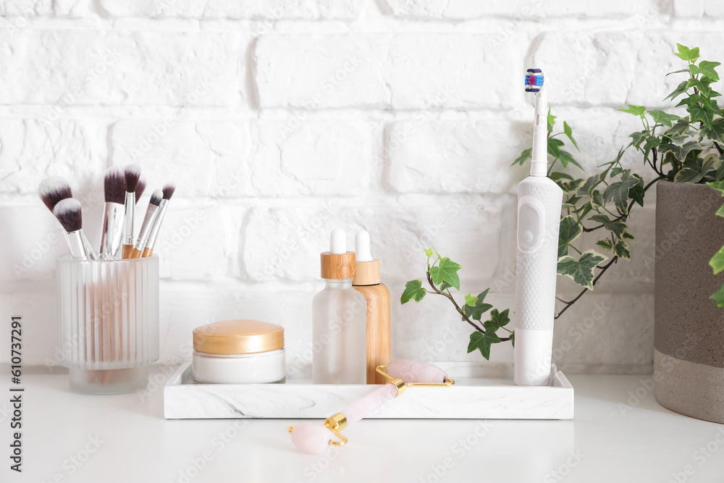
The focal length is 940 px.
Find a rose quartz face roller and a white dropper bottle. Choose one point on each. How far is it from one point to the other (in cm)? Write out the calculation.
Rose quartz face roller: pixel (368, 404), depth ≈ 64.8 cm
White dropper bottle: pixel (338, 319), depth ≈ 71.0 cm
Difference in the image plane ≈ 5.8 cm
Depth difference = 71.0 - 64.8 = 6.2 cm
Straight-line distance = sqrt(difference in the image plane^2 + depth difference^2) = sqrt(5.8^2 + 6.2^2) = 8.5 cm
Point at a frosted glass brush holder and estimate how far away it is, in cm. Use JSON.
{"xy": [108, 322], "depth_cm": 72.2}
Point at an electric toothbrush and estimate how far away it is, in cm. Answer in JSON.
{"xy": [536, 251], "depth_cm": 70.2}
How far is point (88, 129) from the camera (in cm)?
79.2
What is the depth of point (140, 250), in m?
0.748
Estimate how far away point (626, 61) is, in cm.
78.1
